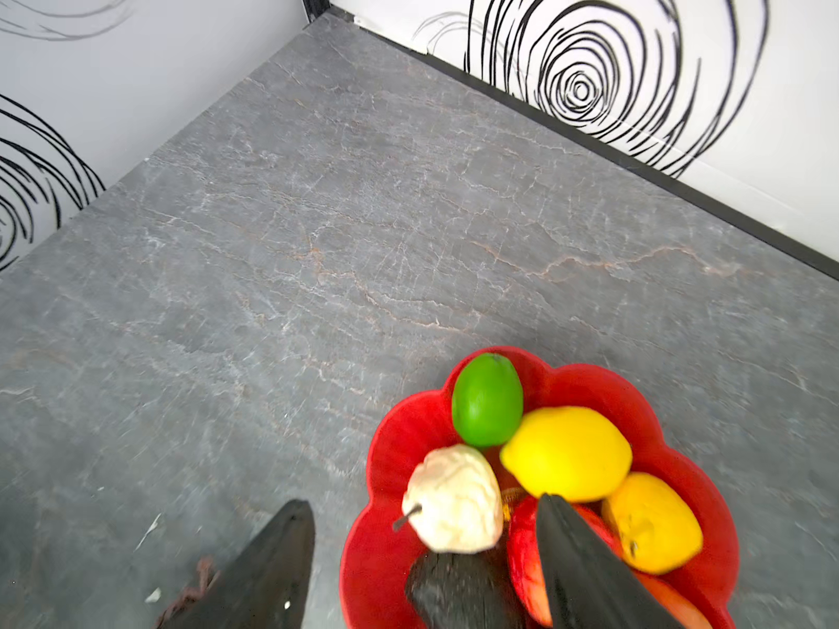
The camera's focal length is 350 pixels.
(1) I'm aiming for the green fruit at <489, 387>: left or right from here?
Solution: Right, I think.
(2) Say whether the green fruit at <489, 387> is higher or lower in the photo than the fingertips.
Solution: In the photo, the green fruit at <489, 387> appears higher than the fingertips.
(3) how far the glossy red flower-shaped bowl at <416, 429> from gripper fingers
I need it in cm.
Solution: Around 17.9 cm to the glossy red flower-shaped bowl at <416, 429>.
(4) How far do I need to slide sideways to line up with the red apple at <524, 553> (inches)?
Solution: Approximately 2.6 in right.
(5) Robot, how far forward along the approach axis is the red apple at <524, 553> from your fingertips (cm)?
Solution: Around 7.4 cm forward.
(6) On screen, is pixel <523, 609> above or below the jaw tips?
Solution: Pixel <523, 609> appears below the jaw tips in the photo.
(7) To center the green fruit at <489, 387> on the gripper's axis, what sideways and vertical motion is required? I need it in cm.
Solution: To line the gripper up with the green fruit at <489, 387> in its own frame, it should move 4.8 cm right and 6.6 cm down.
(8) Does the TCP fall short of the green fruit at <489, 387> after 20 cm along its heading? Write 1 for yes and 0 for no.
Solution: 0
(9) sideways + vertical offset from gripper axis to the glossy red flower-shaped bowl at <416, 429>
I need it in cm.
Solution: In the gripper frame, pointing the fingers straight at the glossy red flower-shaped bowl at <416, 429> calls for a shift of 0.4 cm left and 10.9 cm down.
